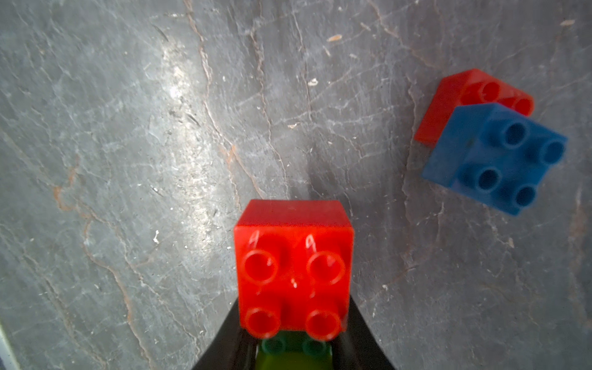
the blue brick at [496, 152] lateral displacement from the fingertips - right: 0.075 m
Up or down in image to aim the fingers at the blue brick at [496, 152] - up
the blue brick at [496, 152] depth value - 0.077 m
